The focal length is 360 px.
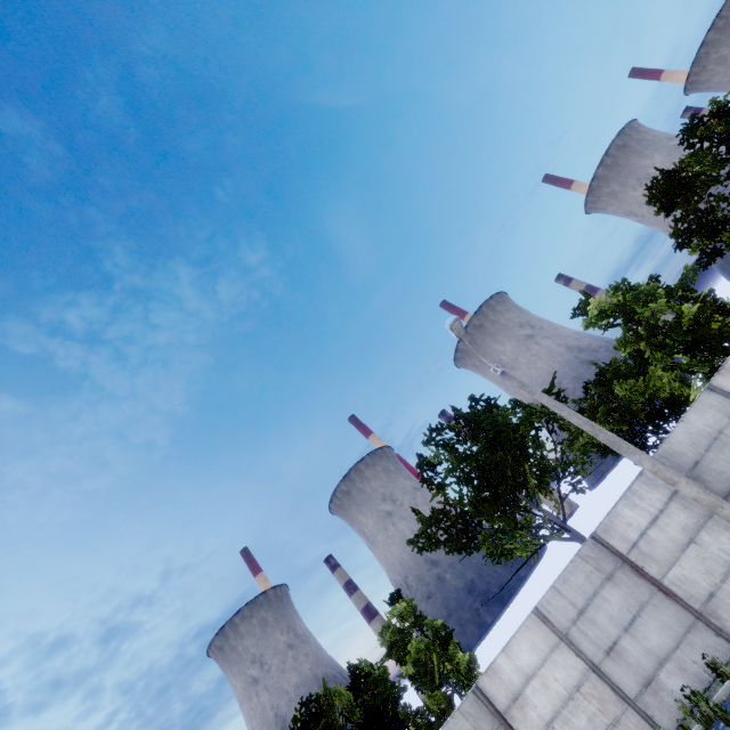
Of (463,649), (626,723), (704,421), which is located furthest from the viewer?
(463,649)

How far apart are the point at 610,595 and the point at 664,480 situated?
3.71m

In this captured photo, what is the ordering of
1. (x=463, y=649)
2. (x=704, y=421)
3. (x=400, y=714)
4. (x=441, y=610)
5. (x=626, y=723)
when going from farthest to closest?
(x=441, y=610) > (x=463, y=649) > (x=400, y=714) > (x=704, y=421) > (x=626, y=723)

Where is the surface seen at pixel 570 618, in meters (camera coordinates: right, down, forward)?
(6.03, 7.43, 10.69)

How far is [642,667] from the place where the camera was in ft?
32.0

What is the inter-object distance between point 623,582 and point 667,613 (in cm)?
110

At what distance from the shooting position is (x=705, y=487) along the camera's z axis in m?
10.5

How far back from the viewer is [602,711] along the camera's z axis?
32.1ft

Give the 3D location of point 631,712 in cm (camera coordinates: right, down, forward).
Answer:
(697, 909, 955)

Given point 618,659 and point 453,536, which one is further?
point 453,536

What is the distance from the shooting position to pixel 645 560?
1045 cm

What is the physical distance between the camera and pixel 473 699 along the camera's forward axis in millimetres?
10812

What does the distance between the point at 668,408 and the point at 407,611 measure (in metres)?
14.1

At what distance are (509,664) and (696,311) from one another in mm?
12835

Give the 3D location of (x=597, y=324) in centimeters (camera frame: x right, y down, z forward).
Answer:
(1041, -182, 1638)

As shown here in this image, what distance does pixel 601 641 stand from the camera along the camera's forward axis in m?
10.2

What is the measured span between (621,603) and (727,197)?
17610 mm

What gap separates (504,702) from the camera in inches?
419

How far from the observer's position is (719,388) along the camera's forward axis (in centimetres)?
1111

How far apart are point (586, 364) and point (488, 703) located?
271 feet

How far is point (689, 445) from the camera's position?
11.0 metres

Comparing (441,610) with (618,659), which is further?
(441,610)
